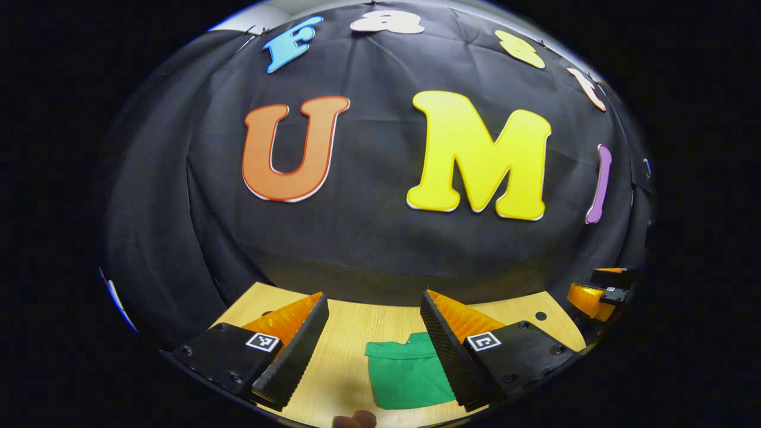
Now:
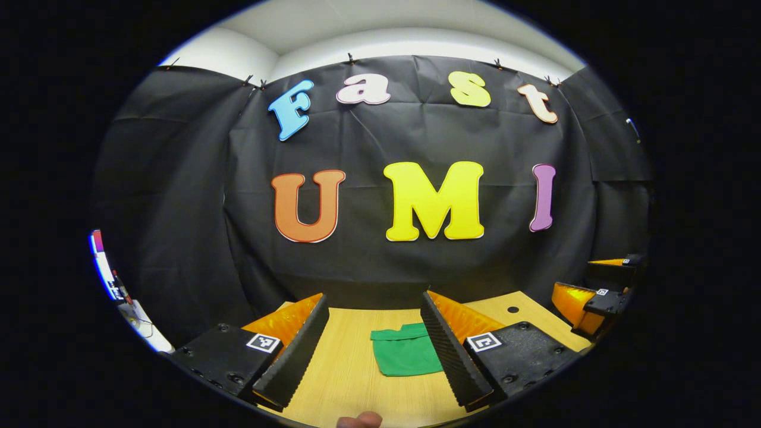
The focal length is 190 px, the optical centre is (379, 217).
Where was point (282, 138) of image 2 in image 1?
[270, 69]
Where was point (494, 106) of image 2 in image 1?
[549, 72]
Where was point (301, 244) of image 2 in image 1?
[273, 204]
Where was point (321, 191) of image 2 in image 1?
[309, 125]
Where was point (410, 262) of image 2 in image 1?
[438, 245]
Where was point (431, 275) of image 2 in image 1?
[465, 268]
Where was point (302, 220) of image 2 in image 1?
[277, 167]
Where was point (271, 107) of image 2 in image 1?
[266, 45]
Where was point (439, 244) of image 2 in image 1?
[483, 222]
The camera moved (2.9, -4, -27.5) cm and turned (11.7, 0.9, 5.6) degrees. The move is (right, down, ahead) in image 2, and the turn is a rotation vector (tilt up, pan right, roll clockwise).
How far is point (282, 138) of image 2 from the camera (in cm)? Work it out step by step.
Same point in image 1: (270, 69)
Lens distortion: too large to triangulate
Depth ≈ 74.3 cm
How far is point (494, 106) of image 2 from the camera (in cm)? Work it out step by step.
Same point in image 1: (549, 72)
Lens distortion: too large to triangulate
Depth ≈ 64.8 cm
